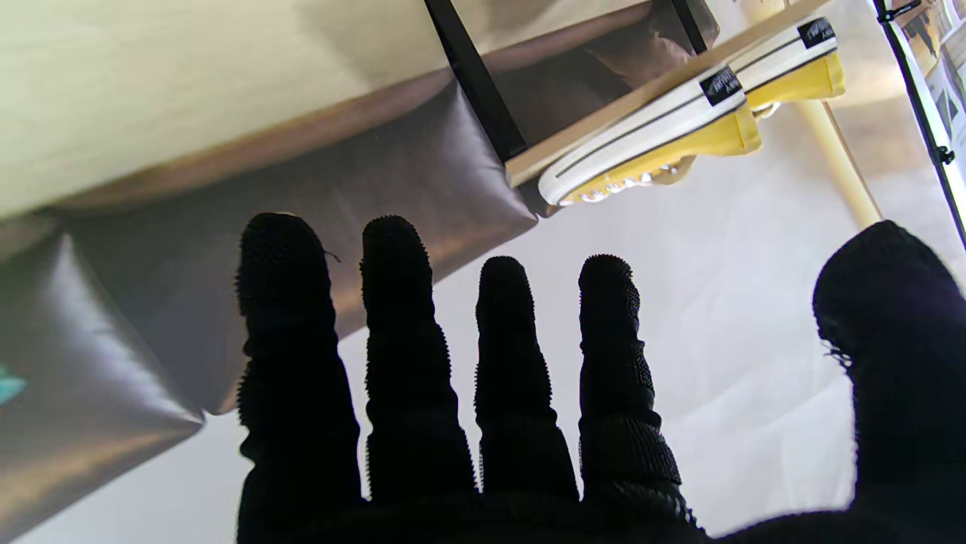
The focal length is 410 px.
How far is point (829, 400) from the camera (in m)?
0.685
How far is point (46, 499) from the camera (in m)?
0.313
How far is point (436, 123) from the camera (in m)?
0.489
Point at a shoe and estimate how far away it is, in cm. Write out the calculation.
Position in the image: (789, 69)
Opposite edges: (777, 34), (802, 100)
Size in the image = √((802 - 777)² + (100 - 34)²) = 71 px
True size ≈ 6.0 cm
Depth = focal length × true size / size in the image = 410 × 6.0 / 71 = 34.6 cm
